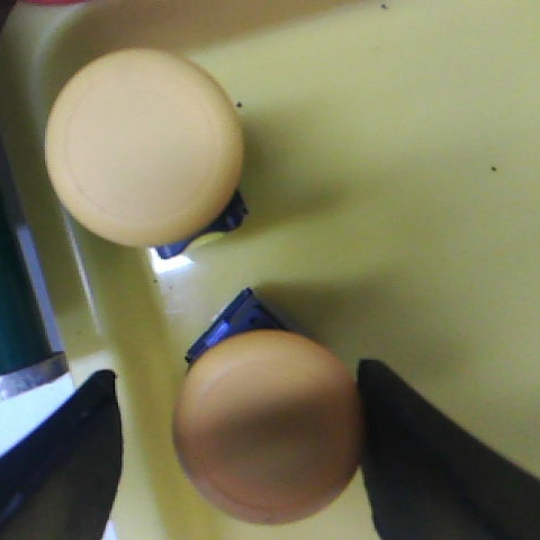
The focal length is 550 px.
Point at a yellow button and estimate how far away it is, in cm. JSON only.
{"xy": [143, 137], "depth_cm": 10.7}
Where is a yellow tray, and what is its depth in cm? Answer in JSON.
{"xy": [419, 188], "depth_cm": 18.6}
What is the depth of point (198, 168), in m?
0.107
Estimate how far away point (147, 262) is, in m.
0.184
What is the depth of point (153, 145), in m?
0.107
